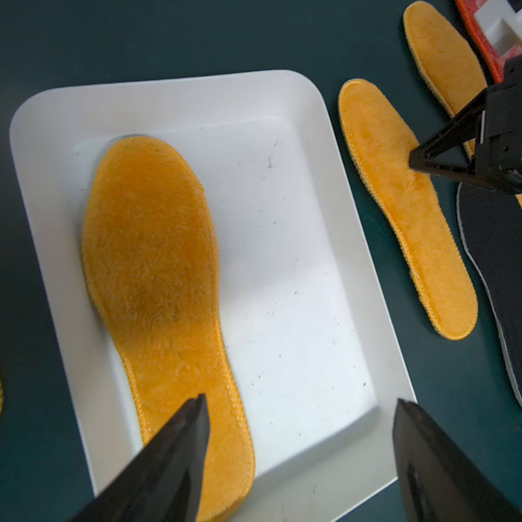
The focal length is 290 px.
Q1. Cropping in from just one edge, from which edge, top or bottom, would the orange plush insole near 148,243 survive longer than the orange-yellow insole near 381,138? Answer in JSON.
A1. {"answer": "top"}

Q2. With image x growing to the right, if the target is the orange plush insole near 148,243 and the gripper is at the orange-yellow insole near 381,138, is the error (target x minus gripper x) negative or positive? Answer in JSON.
A2. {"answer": "negative"}

Q3. The orange plush insole near 148,243 lands on which side, right or left, if the image is flipped top-to-bottom? Answer in JSON.
A3. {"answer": "left"}

Q4. From the camera's view, is it untrue that the orange-yellow insole near 381,138 is not to the left of the black insole near 496,238? Answer in JSON.
A4. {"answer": "yes"}

Q5. Say the black insole near 496,238 is blown rightward. Does it drift toward the middle or the edge of the image? Answer in JSON.
A5. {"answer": "the edge"}

